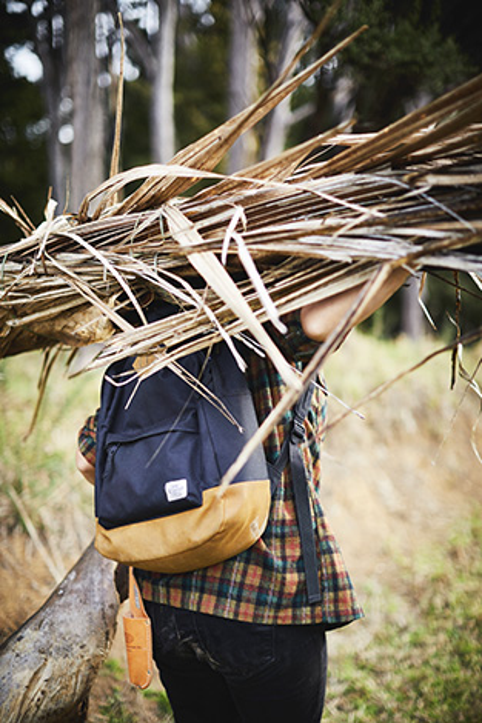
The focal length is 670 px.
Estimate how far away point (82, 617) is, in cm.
173.9
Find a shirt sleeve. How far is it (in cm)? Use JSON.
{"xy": [88, 439], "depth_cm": 148.2}
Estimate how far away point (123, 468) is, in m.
1.26
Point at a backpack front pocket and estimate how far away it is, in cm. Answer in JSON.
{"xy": [150, 474], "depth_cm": 123.0}
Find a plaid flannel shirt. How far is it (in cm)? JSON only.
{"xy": [281, 542], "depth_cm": 131.1}
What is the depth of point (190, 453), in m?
1.23
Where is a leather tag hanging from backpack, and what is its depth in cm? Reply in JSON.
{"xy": [137, 637], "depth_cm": 139.1}
